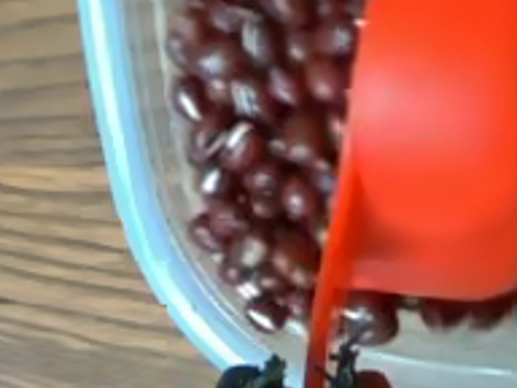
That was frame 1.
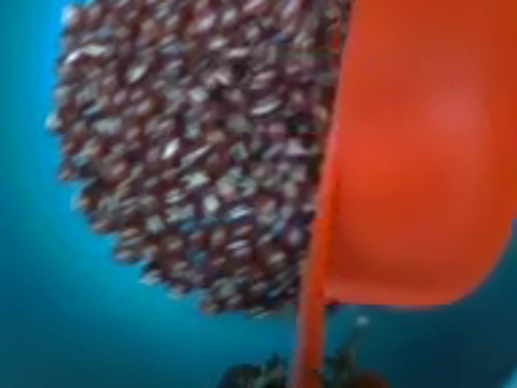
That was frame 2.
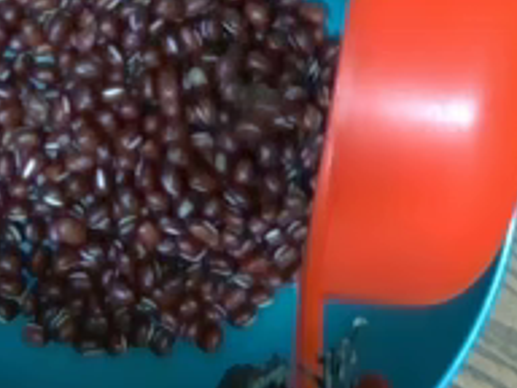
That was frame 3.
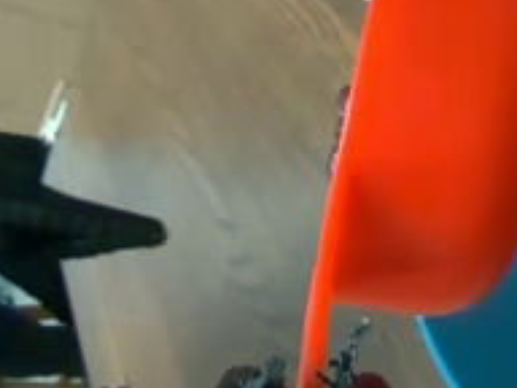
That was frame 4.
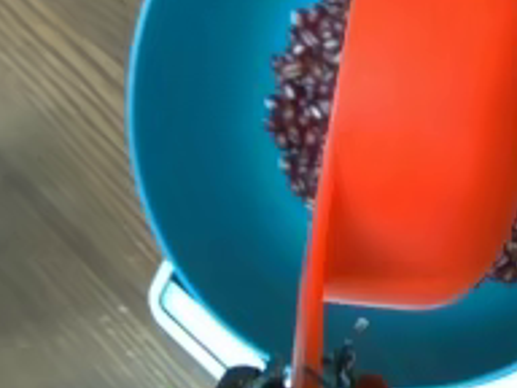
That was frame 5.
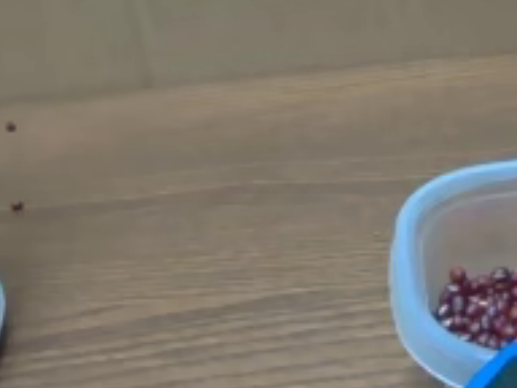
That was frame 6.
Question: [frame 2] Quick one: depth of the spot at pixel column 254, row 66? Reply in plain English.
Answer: 0.224 m, roughly.

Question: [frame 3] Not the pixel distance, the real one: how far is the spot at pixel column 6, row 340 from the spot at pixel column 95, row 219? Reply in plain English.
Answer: Looks like 0.037 m.

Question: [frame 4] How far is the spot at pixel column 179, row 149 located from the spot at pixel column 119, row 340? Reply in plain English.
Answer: About 0.174 m apart.

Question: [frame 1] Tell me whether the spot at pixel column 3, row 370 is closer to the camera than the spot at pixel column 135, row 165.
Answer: no

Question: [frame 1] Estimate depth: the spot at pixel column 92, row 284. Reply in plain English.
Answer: Around 0.256 m.

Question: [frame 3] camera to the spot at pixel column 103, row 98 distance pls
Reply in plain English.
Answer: 0.223 m or so.

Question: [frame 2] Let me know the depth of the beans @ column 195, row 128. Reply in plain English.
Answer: That's 0.232 m.

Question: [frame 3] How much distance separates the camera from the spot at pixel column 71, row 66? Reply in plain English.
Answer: Its depth is about 0.222 m.

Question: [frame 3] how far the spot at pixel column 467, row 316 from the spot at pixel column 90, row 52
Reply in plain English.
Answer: roughly 0.112 m

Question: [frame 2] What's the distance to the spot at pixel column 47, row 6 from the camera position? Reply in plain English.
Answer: That's 0.236 m.

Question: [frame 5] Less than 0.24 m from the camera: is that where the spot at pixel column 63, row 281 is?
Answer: no

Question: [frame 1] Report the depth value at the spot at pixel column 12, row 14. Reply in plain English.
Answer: 0.243 m or so.

